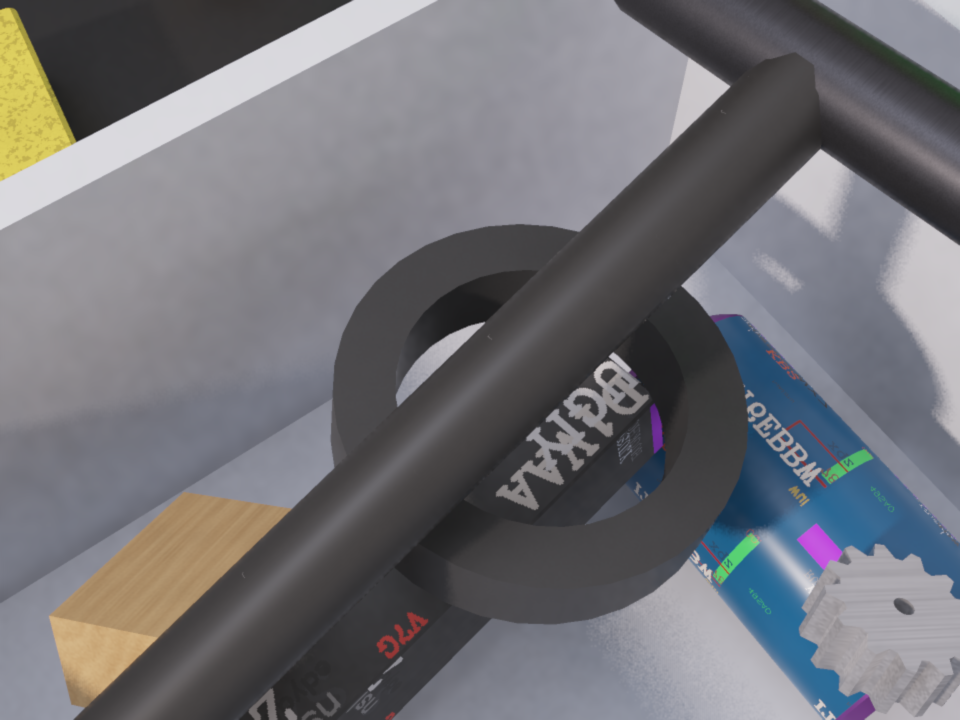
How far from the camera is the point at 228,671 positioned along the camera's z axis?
0.257 m

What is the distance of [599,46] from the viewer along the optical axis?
0.381 metres

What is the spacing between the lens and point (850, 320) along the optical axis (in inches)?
16.65

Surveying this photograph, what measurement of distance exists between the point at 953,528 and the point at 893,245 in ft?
0.359

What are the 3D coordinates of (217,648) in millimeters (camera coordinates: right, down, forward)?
(-55, 60, 257)

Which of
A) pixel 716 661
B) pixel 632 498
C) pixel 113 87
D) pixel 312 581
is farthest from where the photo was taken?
pixel 113 87

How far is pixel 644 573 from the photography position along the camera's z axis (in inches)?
11.57

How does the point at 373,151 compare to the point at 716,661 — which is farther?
the point at 716,661

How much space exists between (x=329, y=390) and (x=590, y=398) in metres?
0.125

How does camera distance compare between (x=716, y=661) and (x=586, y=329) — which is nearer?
(x=586, y=329)

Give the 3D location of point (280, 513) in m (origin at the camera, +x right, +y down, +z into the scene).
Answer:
(-0.053, 0.041, 0.327)

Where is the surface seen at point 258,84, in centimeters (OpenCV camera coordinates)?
(-5.4, -6.7, 30.3)

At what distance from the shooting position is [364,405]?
308mm

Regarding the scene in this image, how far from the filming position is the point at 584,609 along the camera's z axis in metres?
0.304

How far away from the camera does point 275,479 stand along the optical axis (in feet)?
1.423

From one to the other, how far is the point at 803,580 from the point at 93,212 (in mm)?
219

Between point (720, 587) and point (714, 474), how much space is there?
0.084 metres

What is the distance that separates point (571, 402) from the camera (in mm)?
352

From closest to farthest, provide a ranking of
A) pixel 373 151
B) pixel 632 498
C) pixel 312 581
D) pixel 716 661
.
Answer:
1. pixel 312 581
2. pixel 373 151
3. pixel 716 661
4. pixel 632 498

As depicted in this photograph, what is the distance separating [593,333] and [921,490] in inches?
8.46

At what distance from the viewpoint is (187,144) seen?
29.9 cm

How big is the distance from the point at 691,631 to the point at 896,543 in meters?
0.082
